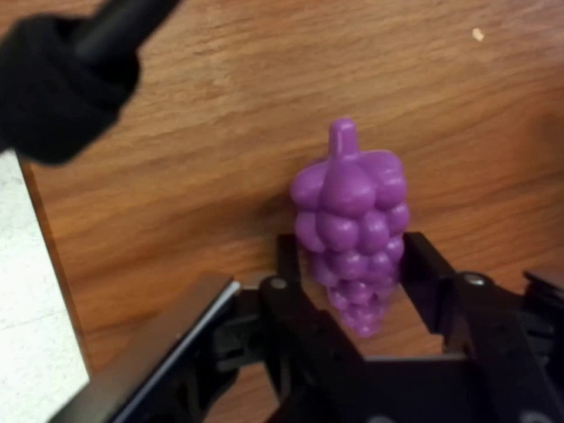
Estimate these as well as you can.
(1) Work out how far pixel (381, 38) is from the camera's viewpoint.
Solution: Estimated at 171 millimetres.
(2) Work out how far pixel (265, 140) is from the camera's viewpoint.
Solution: Estimated at 166 millimetres.
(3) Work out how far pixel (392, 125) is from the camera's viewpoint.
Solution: Estimated at 174 millimetres.
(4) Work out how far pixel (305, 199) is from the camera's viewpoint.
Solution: Estimated at 145 millimetres.
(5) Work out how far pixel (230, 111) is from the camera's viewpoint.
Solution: Estimated at 163 millimetres.
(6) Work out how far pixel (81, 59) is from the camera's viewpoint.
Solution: Estimated at 67 millimetres.
